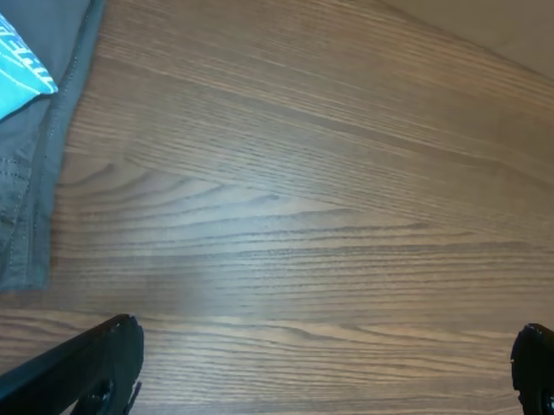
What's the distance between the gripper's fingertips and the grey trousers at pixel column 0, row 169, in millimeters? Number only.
246

